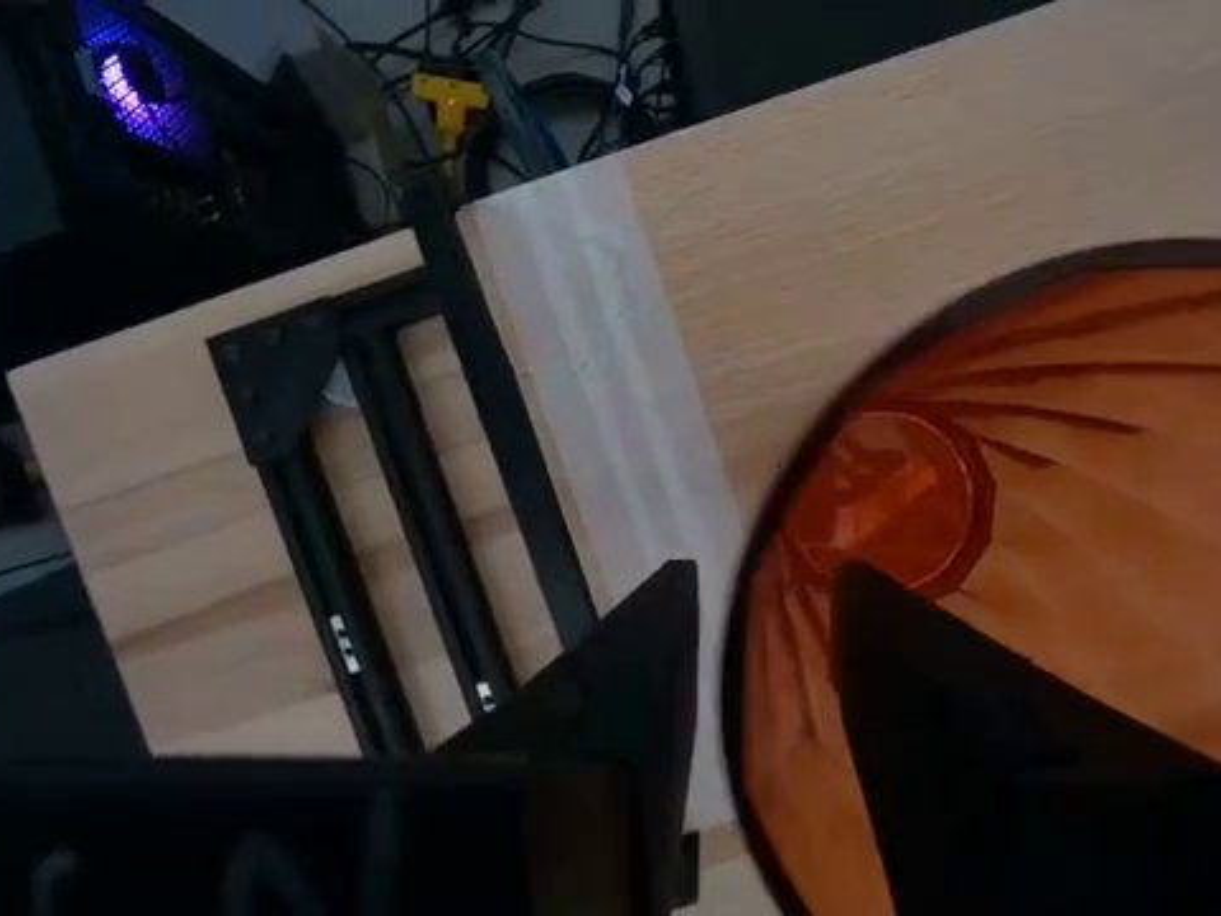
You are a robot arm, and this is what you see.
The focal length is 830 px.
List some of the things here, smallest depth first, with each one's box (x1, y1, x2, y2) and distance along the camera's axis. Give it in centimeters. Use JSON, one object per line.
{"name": "black metal frame", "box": [209, 176, 598, 756], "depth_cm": 37.1}
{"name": "yellow cable connector", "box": [412, 71, 488, 150], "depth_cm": 117.8}

